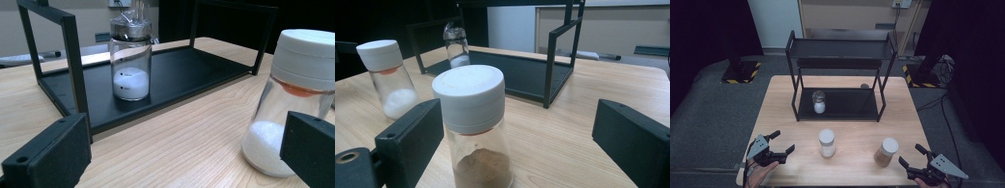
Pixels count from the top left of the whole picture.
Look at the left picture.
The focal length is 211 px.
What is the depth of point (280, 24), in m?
0.940
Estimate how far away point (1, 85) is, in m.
0.426
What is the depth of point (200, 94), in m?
0.430
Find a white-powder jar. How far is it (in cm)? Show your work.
Pixel: (296, 97)
Edges: (257, 169), (326, 32)
Apparent size = √((326 - 257)² + (169 - 32)²) = 153 px
True size ≈ 16.5 cm
Distance = focal length × true size / apparent size = 211 × 16.5 / 153 = 22.8 cm
